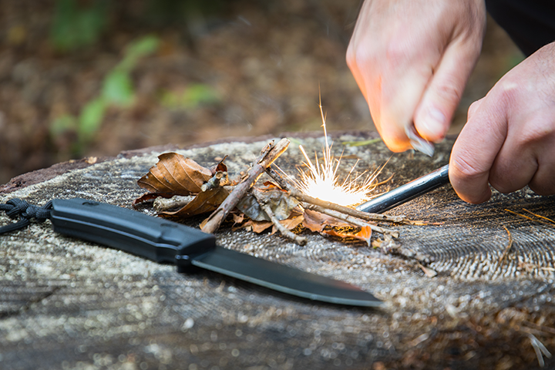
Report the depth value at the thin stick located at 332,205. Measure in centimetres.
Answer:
roughly 36.1 centimeters
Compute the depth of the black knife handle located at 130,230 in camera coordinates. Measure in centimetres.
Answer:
roughly 31.8 centimeters
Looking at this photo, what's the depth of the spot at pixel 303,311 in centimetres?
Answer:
roughly 27.4 centimeters
